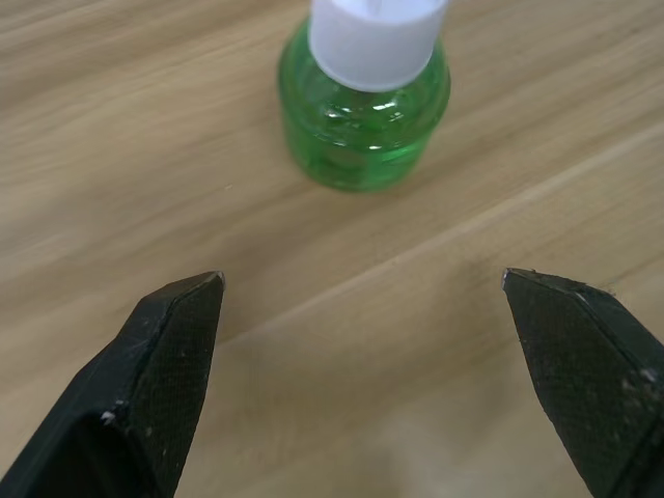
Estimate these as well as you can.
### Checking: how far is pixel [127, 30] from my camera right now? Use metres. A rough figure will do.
0.14 m

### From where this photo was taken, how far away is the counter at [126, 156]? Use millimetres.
124 mm

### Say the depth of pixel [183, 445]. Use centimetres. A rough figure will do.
7 cm

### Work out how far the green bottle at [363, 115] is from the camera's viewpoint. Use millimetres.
96 mm

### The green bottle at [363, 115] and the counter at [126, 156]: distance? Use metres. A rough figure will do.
0.08 m

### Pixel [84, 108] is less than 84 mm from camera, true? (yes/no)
no

